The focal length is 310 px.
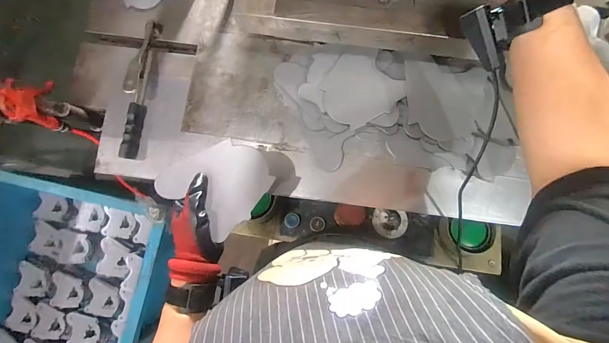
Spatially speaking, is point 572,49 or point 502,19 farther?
point 502,19

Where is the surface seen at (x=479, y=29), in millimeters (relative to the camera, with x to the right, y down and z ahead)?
(194, -158, 349)

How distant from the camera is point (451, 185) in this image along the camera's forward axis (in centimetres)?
54.4

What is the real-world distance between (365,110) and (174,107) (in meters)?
0.356

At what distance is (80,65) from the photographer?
62.8 centimetres

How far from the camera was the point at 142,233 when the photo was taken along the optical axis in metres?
1.247

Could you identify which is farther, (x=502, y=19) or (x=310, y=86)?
(x=310, y=86)

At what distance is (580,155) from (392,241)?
0.380 meters

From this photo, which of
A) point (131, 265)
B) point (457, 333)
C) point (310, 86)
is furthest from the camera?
point (131, 265)

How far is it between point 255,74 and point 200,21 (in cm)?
16.1

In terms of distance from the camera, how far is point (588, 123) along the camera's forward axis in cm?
27.4

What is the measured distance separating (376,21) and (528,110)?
9.06 inches

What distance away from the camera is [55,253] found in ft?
4.446

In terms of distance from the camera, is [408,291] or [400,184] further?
[400,184]

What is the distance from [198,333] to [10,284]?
5.115ft

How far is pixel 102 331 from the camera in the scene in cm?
129.8

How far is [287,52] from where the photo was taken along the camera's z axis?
24.16 inches

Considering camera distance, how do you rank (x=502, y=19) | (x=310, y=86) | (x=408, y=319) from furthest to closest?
1. (x=310, y=86)
2. (x=502, y=19)
3. (x=408, y=319)

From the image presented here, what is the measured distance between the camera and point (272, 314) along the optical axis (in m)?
0.274

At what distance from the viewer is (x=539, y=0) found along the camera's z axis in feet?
0.953

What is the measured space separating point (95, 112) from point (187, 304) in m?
0.460

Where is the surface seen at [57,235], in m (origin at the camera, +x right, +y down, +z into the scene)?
(-1.055, 0.272, 1.341)

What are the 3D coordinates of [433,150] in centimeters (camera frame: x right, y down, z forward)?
(22.4, -3.6, 54.4)
